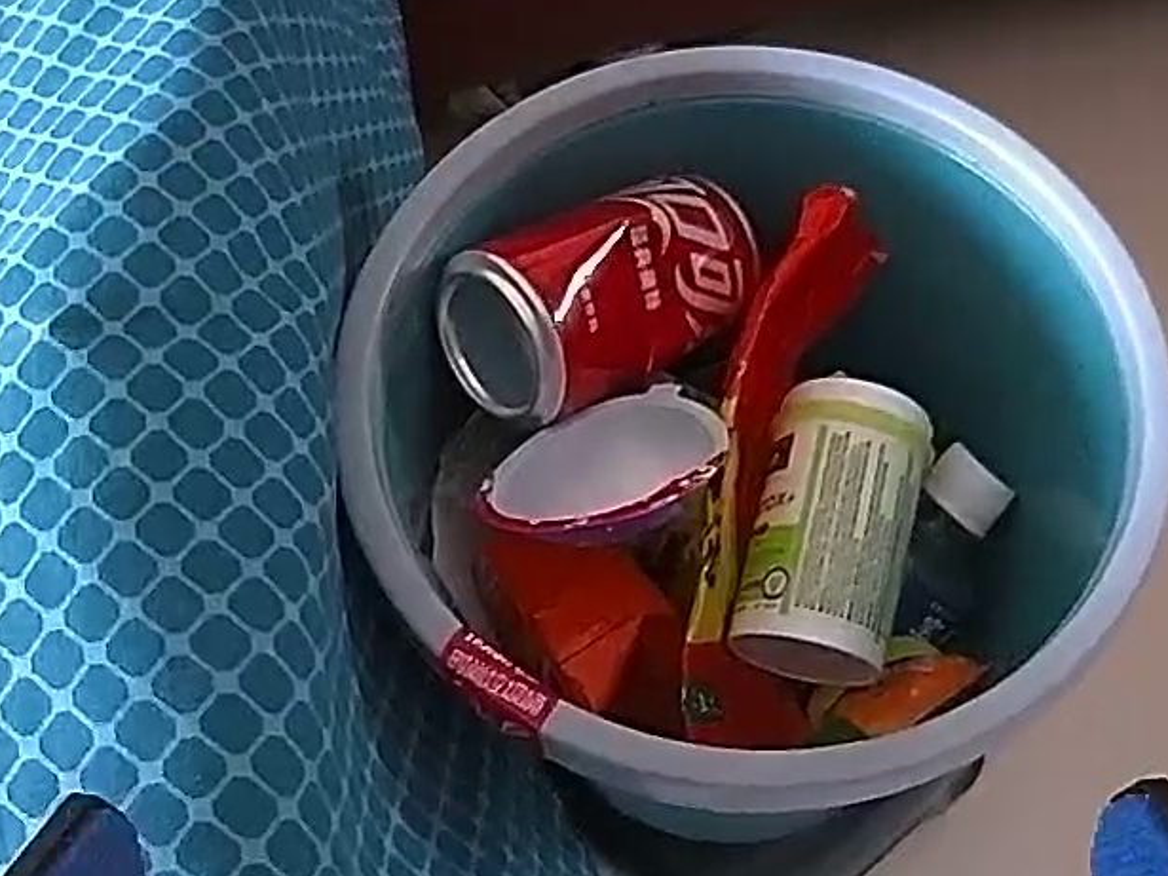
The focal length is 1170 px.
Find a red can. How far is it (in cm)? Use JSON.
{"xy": [565, 310], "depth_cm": 32.8}
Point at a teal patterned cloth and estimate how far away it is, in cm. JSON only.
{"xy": [113, 147], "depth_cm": 26.0}
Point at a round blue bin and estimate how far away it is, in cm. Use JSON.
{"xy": [1009, 310], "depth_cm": 36.6}
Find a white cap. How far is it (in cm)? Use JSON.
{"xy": [967, 491], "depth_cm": 39.4}
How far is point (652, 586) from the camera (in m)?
0.343
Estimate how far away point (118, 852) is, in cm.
10.3
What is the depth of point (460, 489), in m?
0.355
